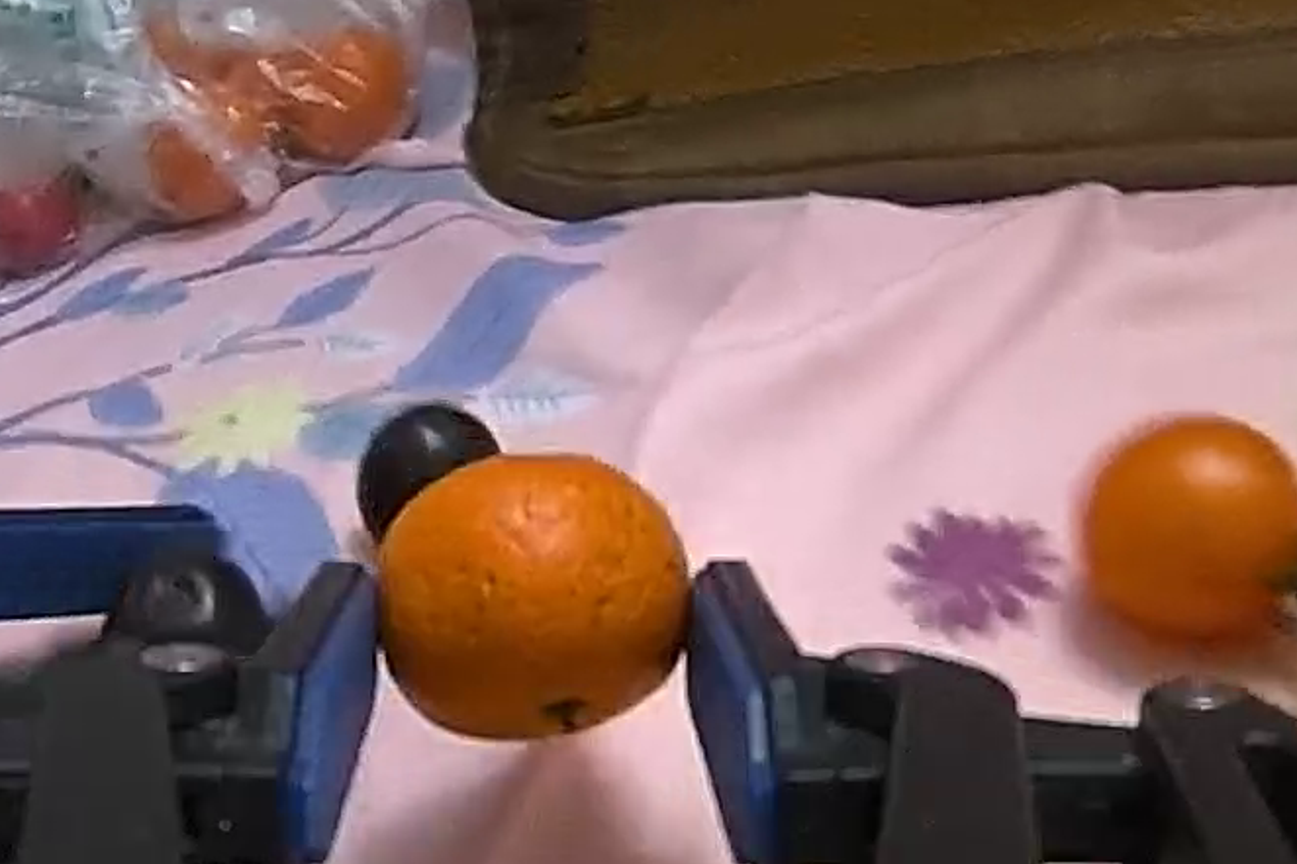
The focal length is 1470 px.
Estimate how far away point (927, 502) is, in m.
0.214
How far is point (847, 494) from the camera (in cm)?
22.1
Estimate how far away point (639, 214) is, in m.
0.318
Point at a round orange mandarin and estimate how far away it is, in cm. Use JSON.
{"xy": [535, 594], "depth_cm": 13.0}
